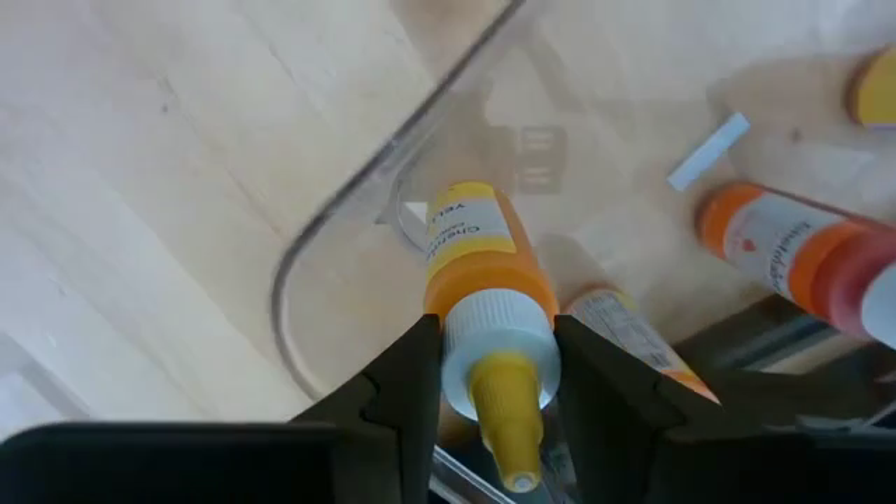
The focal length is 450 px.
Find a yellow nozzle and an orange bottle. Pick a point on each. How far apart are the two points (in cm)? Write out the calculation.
Yellow nozzle: at (506, 387), depth: about 8.5 cm
Orange bottle: at (816, 251), depth: about 14.1 cm
Difference in the image plane: about 10.7 cm
Depth difference = 14.1 - 8.5 = 5.6 cm
Straight-line distance = sqrt(difference in the image plane^2 + depth difference^2) = sqrt(10.7^2 + 5.6^2) = 12.1 cm
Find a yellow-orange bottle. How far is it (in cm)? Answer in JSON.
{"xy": [490, 298], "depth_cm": 9.9}
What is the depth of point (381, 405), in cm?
6.3
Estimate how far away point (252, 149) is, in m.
0.189
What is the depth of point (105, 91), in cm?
17.9
